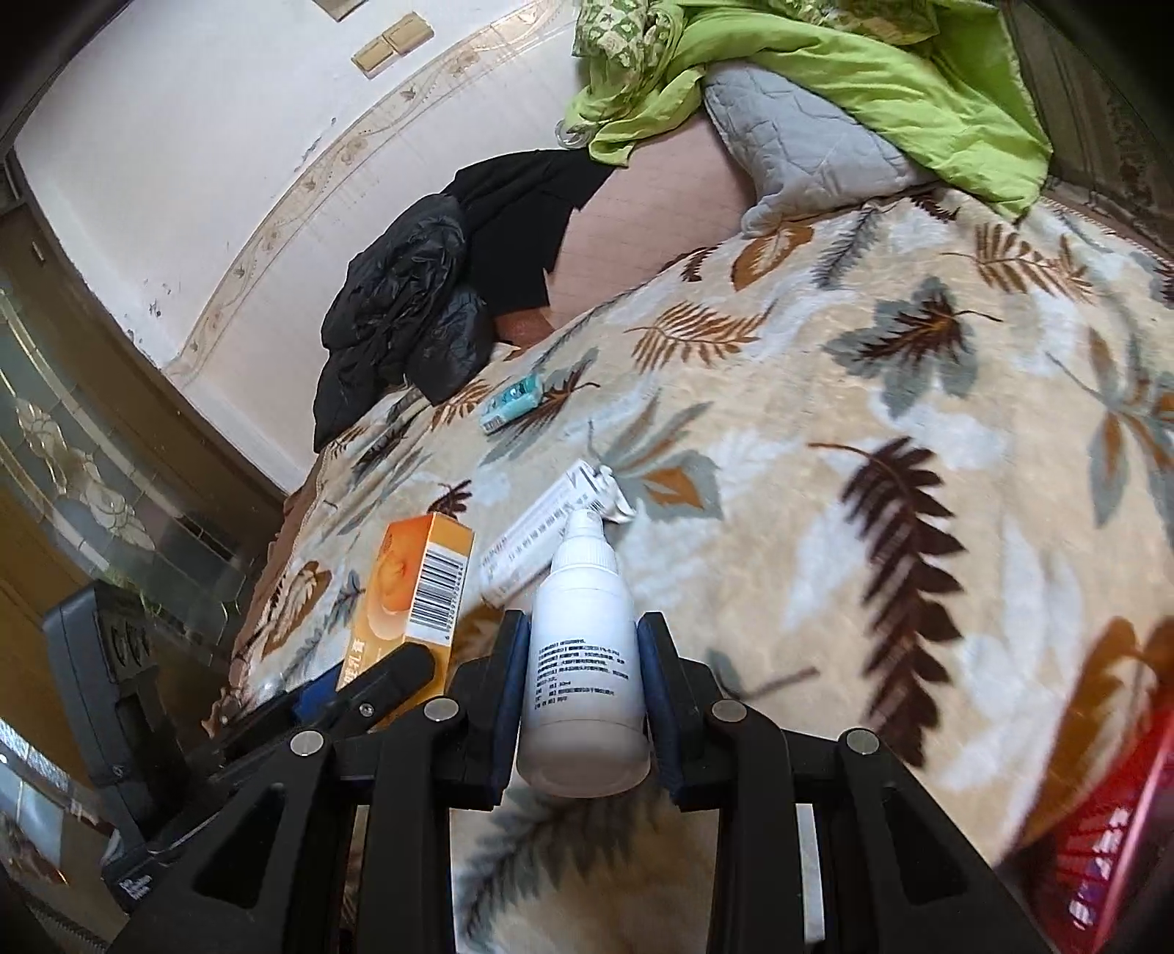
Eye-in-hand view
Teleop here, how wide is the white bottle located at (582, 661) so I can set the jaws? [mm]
Around 27mm
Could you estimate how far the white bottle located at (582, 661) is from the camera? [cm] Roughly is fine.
Around 10cm
